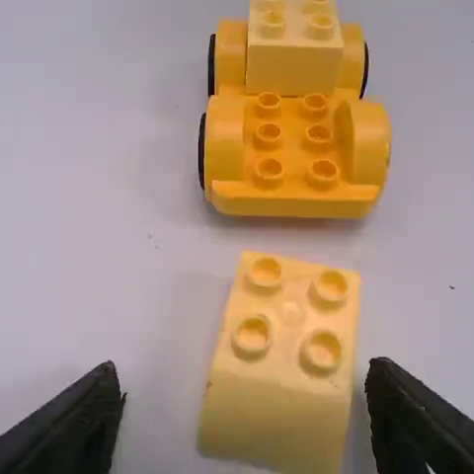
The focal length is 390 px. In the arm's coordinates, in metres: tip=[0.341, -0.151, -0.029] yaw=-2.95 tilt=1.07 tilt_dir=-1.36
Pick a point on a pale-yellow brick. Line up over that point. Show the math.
Pale-yellow brick: pixel (293, 54)
Where the gripper would land: (244, 380)
Gap right in the picture ≈ 0.019 m
Gap up in the picture ≈ 0.096 m
Picture right, in the arm's axes = (cos(yaw), sin(yaw)) = (cos(-2.95), sin(-2.95)) = (-0.982, -0.190)
Picture up, in the arm's axes = (-sin(yaw), cos(yaw)) = (0.190, -0.982)
Move = gap right · picture right + gap up · picture up = 0.019 · (-0.982, -0.190) + 0.096 · (0.190, -0.982) = (0.000, -0.098) m
Target = tip + move = (0.341, -0.151) + (0.000, -0.098) = (0.341, -0.249) m
Length of the move = √(0.000² + (-0.098)²) = 0.098 m
Already lined up (within 0.02 m)? 0.098 ≥ 0.02, so no
